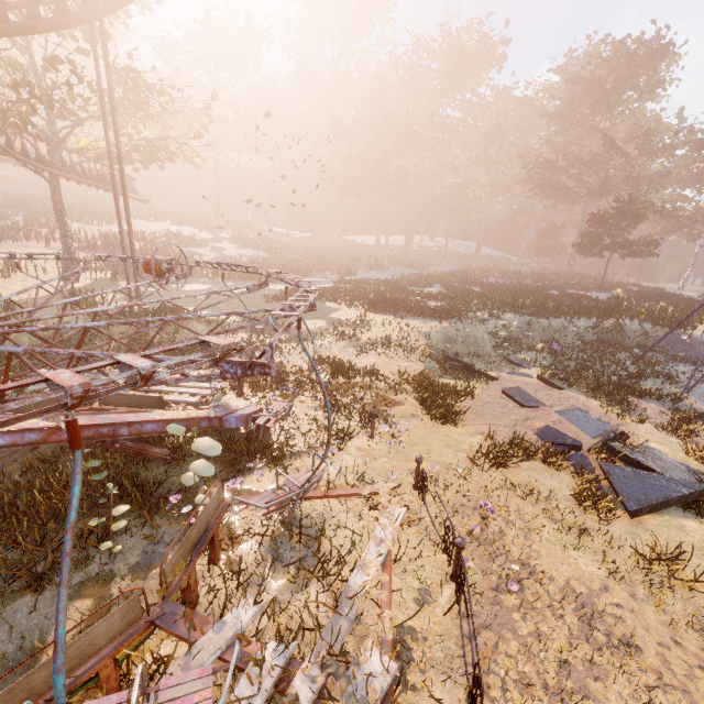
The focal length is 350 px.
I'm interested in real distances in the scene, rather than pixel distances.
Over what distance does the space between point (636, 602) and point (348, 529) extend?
14.0 ft

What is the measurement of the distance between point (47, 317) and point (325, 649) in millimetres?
5582

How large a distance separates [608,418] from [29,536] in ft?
46.8

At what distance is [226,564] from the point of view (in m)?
5.16

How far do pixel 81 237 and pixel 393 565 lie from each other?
1492 inches

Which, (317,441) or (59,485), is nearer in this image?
(59,485)

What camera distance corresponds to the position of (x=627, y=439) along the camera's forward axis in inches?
386

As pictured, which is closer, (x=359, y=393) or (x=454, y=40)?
(x=359, y=393)

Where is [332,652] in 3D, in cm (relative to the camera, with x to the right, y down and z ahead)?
(-19, 302, 353)

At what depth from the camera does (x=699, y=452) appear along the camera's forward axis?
9102 millimetres

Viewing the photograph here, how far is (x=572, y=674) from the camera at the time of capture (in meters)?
4.08

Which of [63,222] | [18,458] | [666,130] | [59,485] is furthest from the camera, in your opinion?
[666,130]

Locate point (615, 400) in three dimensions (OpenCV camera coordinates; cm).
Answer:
(904, 168, 1208)

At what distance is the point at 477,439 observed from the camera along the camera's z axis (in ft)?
29.4

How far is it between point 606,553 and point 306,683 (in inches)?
213

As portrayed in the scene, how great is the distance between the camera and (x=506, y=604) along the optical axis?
481cm

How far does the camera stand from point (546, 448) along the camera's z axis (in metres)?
9.28

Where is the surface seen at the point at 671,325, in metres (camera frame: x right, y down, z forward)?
(17.86, -1.51, 19.67)

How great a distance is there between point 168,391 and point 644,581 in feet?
34.0

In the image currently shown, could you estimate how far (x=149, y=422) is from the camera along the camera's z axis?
6.65m

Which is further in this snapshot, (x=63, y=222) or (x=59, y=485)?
(x=63, y=222)

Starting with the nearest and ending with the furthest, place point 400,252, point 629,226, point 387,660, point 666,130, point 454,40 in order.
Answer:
point 387,660 → point 629,226 → point 666,130 → point 454,40 → point 400,252

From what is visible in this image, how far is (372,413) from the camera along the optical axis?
8.52 m
